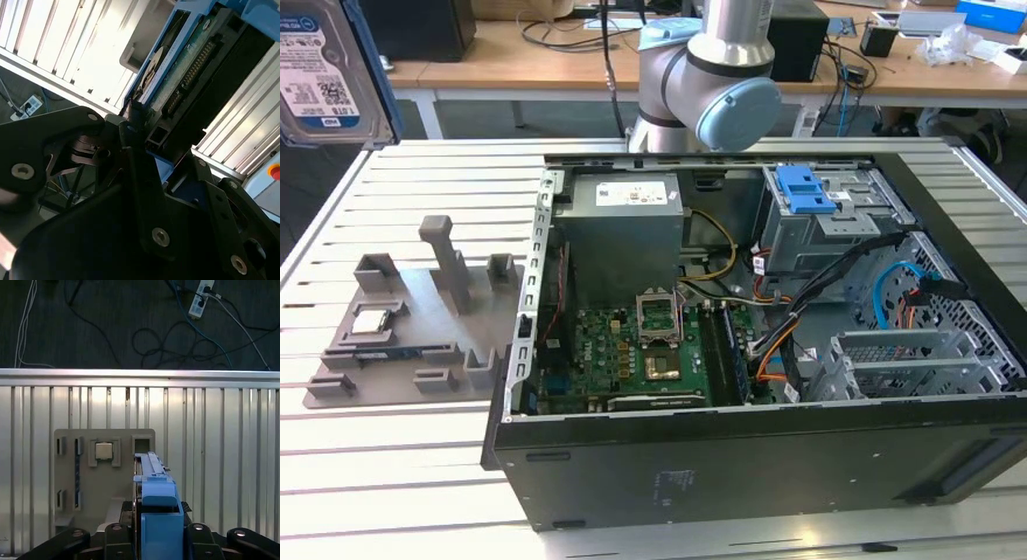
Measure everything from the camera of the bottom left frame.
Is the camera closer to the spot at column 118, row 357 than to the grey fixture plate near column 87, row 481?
no
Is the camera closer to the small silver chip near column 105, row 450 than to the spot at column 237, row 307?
yes
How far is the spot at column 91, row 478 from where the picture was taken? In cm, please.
47.2 cm
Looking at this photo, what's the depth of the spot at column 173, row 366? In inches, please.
52.6 in
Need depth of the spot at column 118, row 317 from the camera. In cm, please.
133.6 cm
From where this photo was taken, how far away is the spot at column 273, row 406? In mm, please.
494 mm
